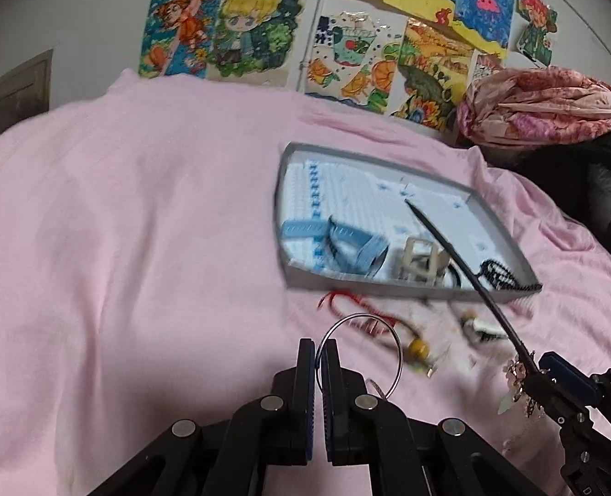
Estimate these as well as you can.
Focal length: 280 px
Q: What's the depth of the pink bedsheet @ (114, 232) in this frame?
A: about 6.1 inches
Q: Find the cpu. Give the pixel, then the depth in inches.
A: I can't find the cpu in this picture.
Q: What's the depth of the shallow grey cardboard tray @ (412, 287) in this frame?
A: about 9.9 inches
